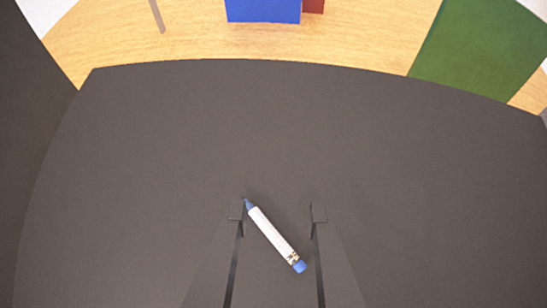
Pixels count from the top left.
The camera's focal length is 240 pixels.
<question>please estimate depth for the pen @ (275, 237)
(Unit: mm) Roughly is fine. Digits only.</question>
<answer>212</answer>
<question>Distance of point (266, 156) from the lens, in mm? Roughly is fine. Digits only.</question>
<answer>263</answer>
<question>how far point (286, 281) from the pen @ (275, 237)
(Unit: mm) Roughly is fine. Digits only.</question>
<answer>45</answer>
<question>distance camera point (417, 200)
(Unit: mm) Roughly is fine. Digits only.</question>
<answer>234</answer>
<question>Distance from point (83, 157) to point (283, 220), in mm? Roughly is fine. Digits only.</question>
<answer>291</answer>
